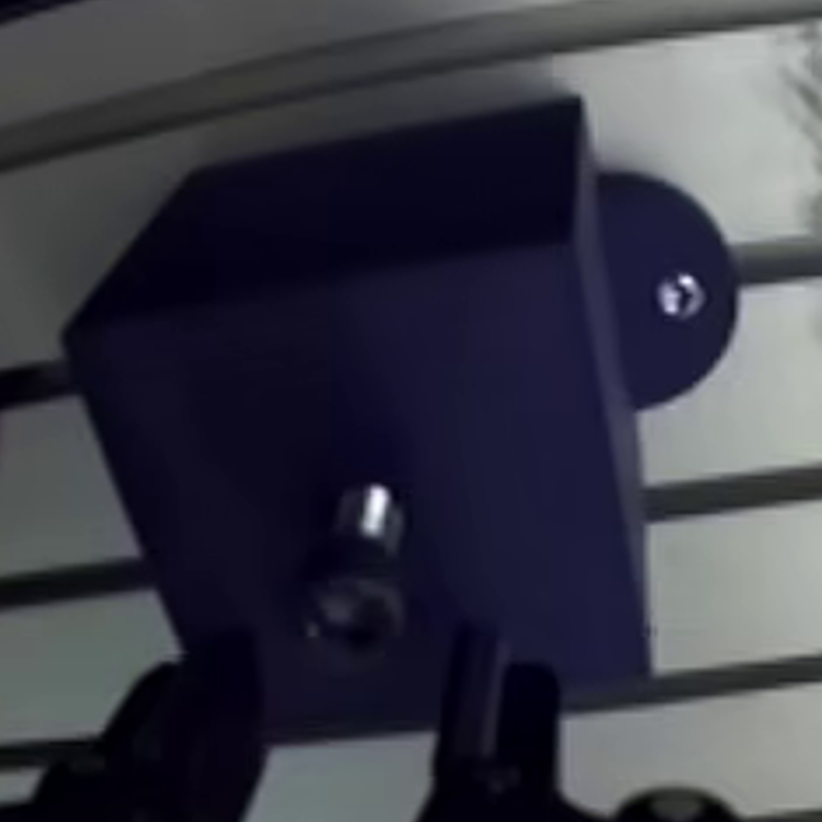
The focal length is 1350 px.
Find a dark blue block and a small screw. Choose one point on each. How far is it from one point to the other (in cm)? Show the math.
Dark blue block: at (344, 334), depth ≈ 17.9 cm
Small screw: at (676, 292), depth ≈ 23.8 cm
Offset across the image ≈ 5.1 cm
Depth offset = 23.8 - 17.9 = 5.9 cm
Total distance = √(offset across the image² + depth offset²) = √(5.1² + 5.9²) = 7.8 cm
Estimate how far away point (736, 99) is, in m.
0.229
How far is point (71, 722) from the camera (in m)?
0.315
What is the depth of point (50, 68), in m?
0.222
